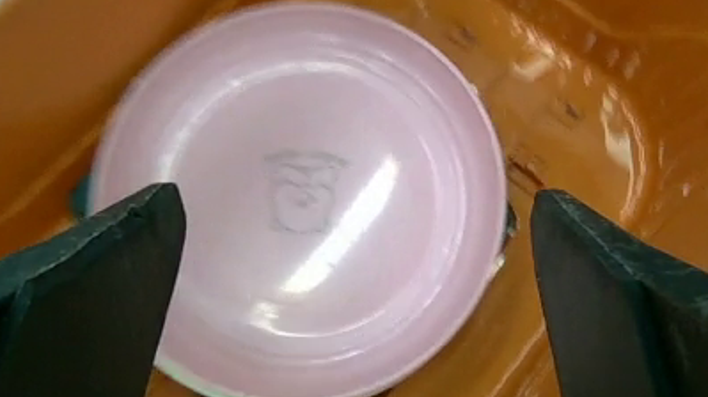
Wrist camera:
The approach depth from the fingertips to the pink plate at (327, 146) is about 13 centimetres.
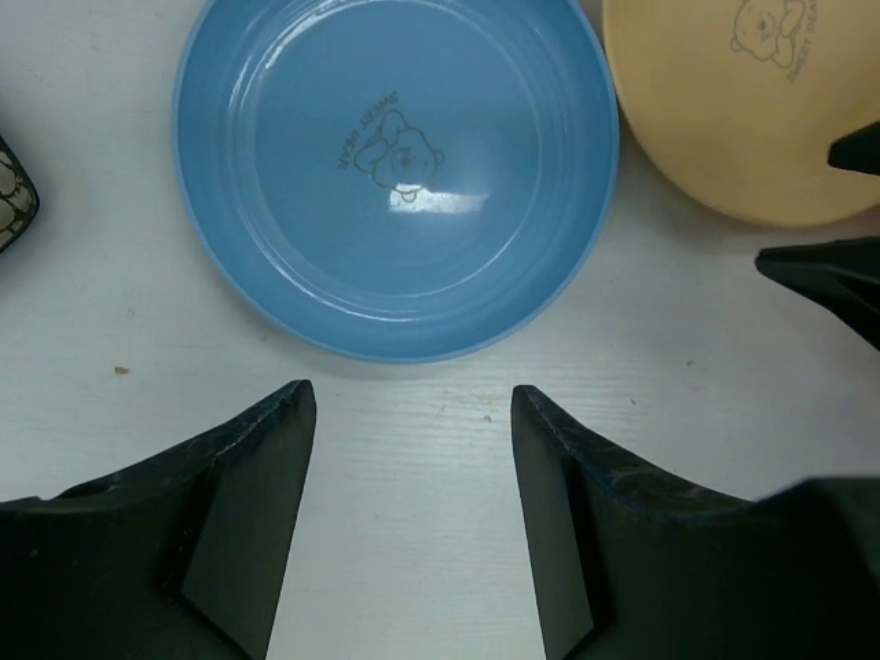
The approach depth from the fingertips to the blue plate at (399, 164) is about 15 centimetres.
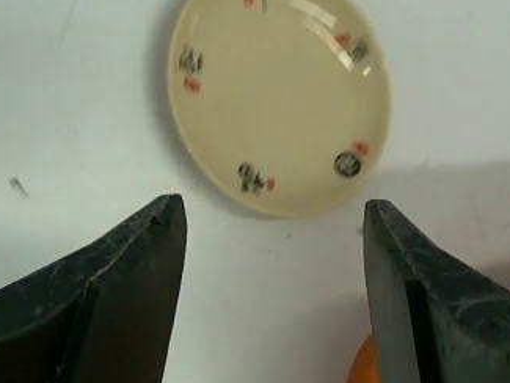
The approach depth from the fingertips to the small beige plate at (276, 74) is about 18 centimetres.
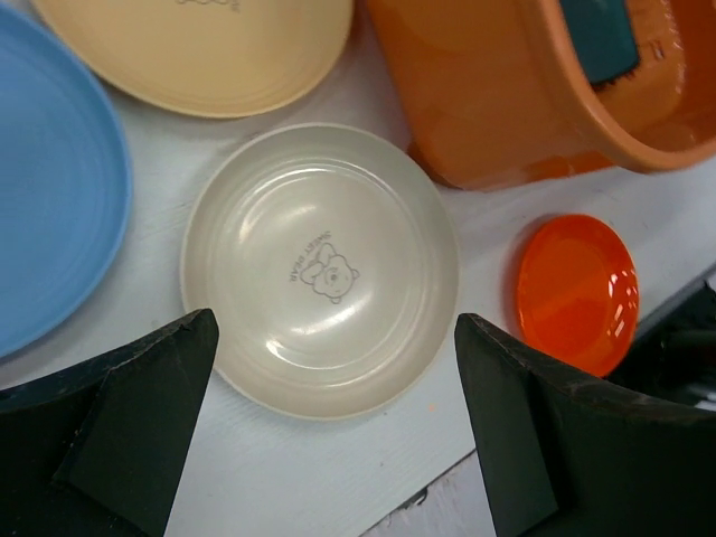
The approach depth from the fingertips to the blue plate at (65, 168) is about 12 centimetres.
